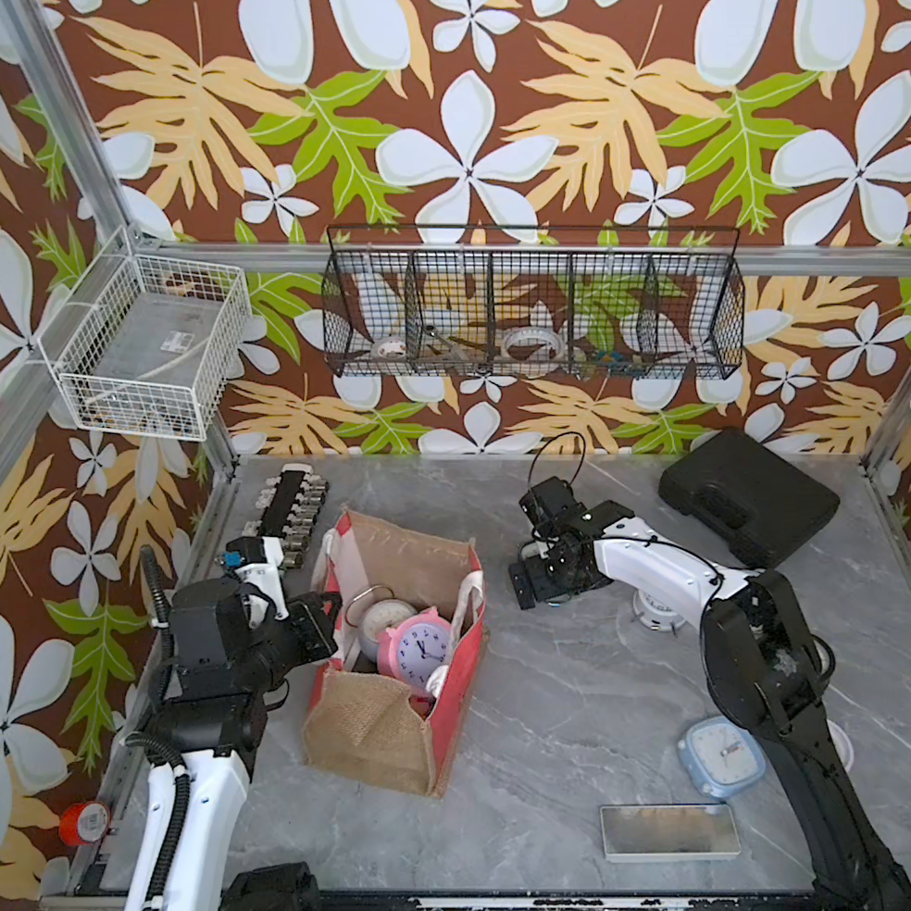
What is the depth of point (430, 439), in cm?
123.6
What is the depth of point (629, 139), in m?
0.84
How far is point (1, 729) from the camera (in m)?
0.72
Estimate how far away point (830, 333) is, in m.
1.06
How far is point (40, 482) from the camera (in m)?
0.78
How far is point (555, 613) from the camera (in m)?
1.02
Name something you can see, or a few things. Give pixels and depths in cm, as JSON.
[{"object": "red burlap canvas bag", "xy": [360, 722], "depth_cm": 76.0}, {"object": "pink twin-bell alarm clock", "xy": [407, 651], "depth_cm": 84.6}, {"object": "black plastic tool case", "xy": [779, 497], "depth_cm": 111.7}, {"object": "black wire basket", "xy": [414, 303], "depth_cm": 98.0}, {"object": "black socket set holder", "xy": [287, 509], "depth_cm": 113.5}, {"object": "red emergency button", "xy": [75, 826], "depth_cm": 82.0}]
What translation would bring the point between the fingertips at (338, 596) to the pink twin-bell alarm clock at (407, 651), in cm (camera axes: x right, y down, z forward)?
7.3, 7.4, 5.3
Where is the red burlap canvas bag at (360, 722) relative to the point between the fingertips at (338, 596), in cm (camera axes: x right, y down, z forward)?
3.4, 13.8, -3.4
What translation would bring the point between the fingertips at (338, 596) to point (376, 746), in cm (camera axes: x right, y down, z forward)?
5.6, 15.7, -5.8
